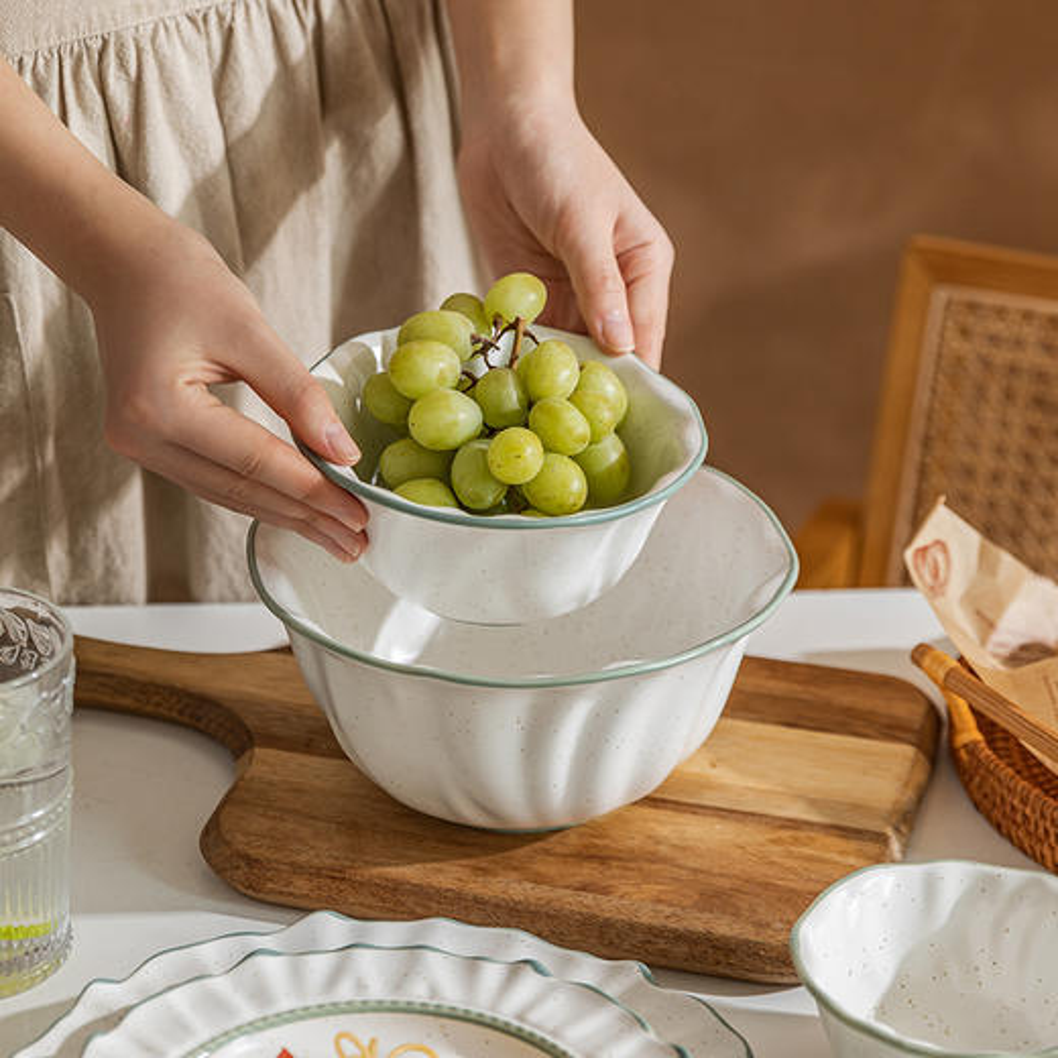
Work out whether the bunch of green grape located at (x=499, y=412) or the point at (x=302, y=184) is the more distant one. point at (x=302, y=184)
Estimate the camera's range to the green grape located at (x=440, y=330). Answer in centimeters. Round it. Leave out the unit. 97
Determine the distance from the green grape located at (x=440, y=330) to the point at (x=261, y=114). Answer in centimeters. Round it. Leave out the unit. 28
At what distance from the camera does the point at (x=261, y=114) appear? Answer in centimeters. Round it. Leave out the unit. 120
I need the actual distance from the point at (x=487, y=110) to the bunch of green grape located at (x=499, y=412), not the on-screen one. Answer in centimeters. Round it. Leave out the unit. 25
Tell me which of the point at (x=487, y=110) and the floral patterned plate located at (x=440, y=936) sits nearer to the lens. floral patterned plate located at (x=440, y=936)
